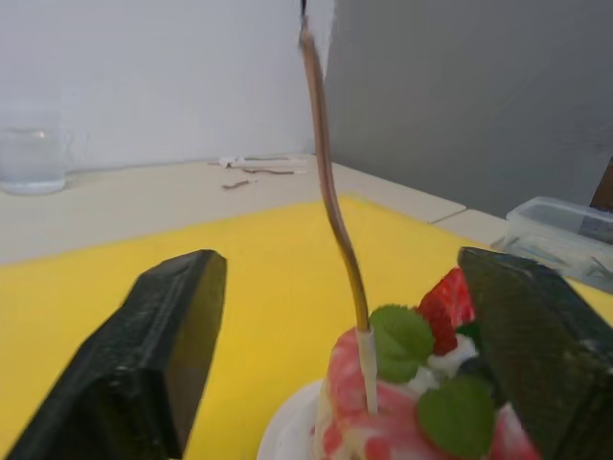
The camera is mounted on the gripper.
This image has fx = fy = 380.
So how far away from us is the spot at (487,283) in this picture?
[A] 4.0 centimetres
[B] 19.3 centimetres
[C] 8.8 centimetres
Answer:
[C]
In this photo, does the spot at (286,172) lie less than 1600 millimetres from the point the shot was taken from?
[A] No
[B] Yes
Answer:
[B]
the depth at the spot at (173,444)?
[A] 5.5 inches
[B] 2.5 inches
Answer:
[B]
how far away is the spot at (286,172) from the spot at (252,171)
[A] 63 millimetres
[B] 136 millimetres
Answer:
[A]
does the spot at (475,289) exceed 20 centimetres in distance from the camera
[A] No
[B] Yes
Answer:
[A]
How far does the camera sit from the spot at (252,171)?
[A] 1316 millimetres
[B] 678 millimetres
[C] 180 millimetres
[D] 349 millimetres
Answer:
[B]
